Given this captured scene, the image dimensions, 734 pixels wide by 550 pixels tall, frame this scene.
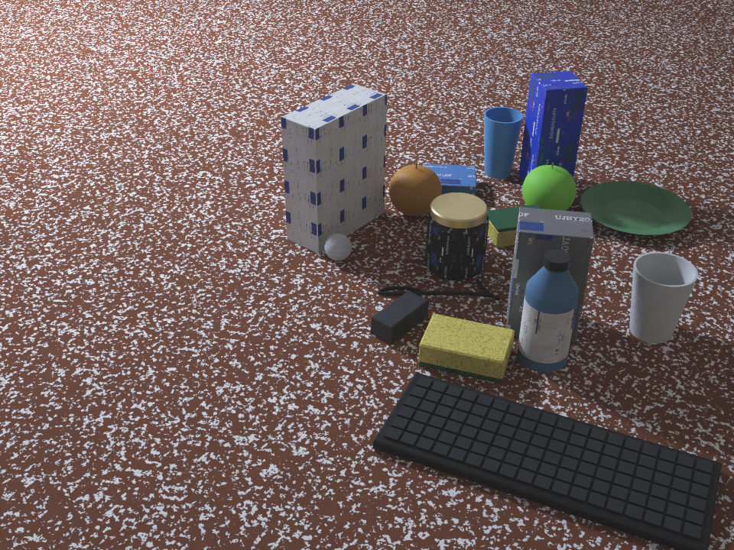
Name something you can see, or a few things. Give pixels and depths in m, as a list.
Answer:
- ball [338,247]: 1.280 m
- cup [657,299]: 1.105 m

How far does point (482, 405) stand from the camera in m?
1.031

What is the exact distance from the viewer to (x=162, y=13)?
222.5 centimetres

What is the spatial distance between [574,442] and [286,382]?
1.144ft

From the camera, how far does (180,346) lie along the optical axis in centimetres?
113.9

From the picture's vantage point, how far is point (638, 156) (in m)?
1.595

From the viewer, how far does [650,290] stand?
43.44 inches

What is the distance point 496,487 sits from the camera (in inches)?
37.06

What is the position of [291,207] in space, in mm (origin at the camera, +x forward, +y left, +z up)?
(1312, 112, 100)

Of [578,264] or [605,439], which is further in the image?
[578,264]

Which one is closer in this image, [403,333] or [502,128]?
[403,333]

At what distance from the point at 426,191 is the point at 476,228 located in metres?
0.168

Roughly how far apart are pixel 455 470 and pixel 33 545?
1.434 ft

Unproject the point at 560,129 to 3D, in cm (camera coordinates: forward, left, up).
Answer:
(140.5, -30.7, 23.1)

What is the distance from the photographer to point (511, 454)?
37.99 inches

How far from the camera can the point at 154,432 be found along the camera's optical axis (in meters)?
1.011

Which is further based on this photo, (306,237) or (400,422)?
(306,237)

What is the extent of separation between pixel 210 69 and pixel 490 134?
736 millimetres
